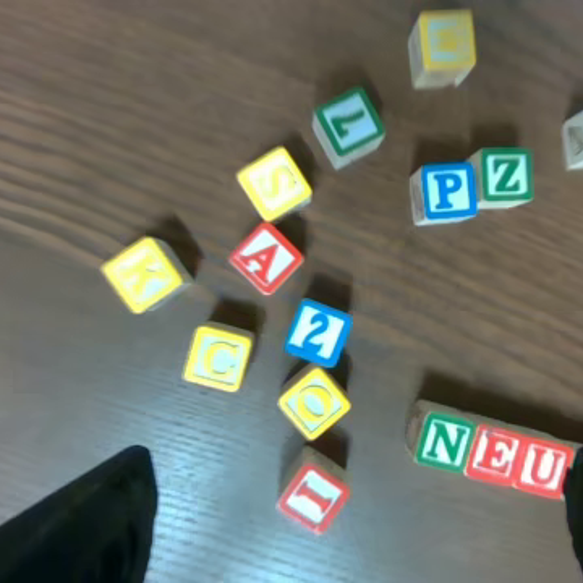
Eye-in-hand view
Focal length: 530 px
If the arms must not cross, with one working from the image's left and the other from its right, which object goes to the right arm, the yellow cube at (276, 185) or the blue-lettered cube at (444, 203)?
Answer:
The blue-lettered cube
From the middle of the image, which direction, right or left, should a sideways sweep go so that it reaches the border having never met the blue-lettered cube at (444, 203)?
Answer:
Left
